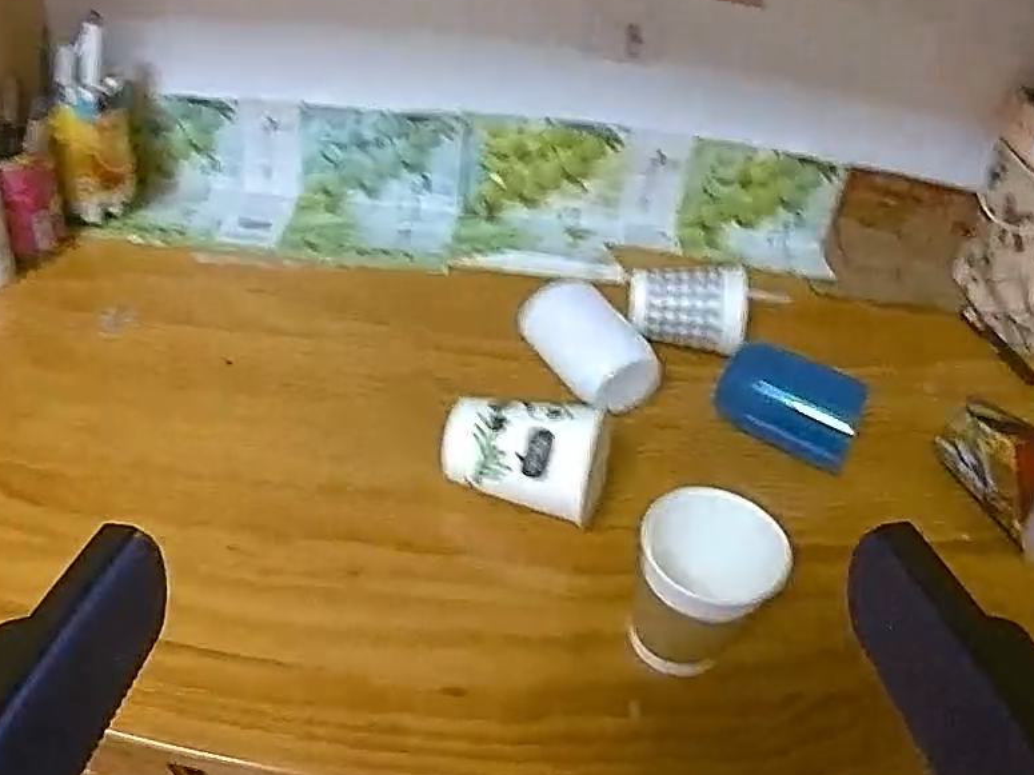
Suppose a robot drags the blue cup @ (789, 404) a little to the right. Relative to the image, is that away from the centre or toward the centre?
Away from the centre.
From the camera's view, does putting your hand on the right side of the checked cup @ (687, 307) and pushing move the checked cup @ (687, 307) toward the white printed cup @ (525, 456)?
Yes.
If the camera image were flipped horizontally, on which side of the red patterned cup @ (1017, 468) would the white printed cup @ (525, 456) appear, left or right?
Right.
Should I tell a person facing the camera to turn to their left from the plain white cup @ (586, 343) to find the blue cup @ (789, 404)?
Yes.
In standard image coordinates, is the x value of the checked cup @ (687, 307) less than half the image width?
No.
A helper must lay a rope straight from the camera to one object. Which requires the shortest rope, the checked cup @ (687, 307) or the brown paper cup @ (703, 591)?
The brown paper cup.
